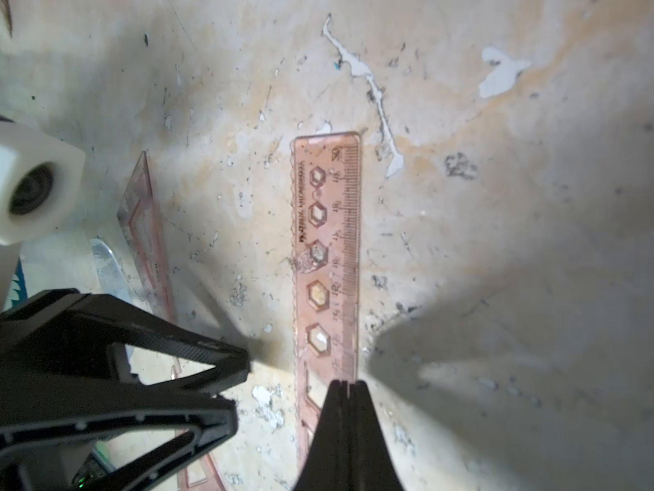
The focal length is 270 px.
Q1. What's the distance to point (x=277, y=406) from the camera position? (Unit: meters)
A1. 0.14

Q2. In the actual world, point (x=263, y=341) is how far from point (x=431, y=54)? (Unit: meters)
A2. 0.13

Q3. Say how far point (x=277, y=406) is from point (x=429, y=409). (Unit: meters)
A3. 0.08

